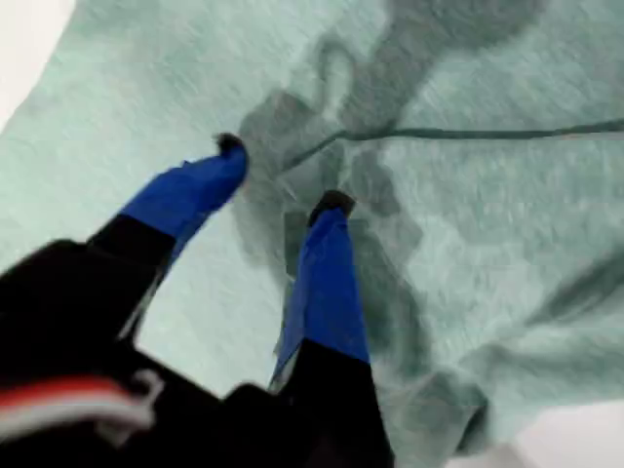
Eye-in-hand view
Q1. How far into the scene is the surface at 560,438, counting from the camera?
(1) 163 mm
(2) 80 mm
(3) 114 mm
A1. 1

